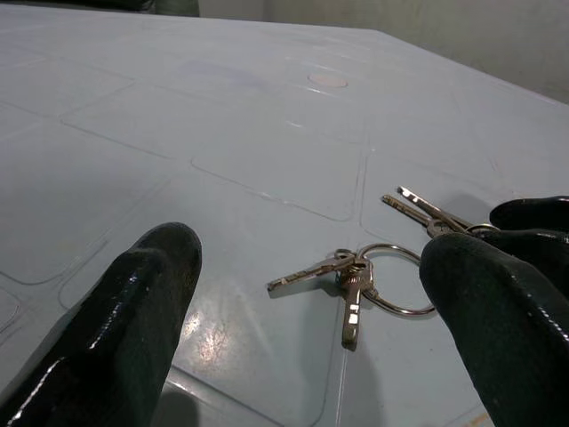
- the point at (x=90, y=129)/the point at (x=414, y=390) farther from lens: point at (x=90, y=129)
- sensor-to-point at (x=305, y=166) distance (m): 0.234
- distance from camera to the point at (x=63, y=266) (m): 0.140
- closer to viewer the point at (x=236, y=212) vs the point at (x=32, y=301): point at (x=32, y=301)
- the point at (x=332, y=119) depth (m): 0.313
